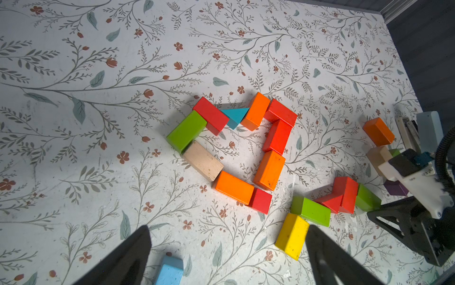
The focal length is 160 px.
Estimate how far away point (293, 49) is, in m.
0.394
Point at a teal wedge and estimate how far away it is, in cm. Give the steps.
Location: (235, 117)
Edges: (234, 109), (236, 127)
Apparent span = sqrt((236 - 234)**2 + (127 - 109)**2) = 18 px
Actual span ~ 3.0 cm
Depth = focal length * actual span / apparent span = 160 * 3.0 / 18 = 26.7 cm
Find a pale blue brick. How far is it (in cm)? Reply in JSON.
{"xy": [170, 271], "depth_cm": 20.3}
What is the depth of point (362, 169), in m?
0.371
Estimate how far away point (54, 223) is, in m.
0.201
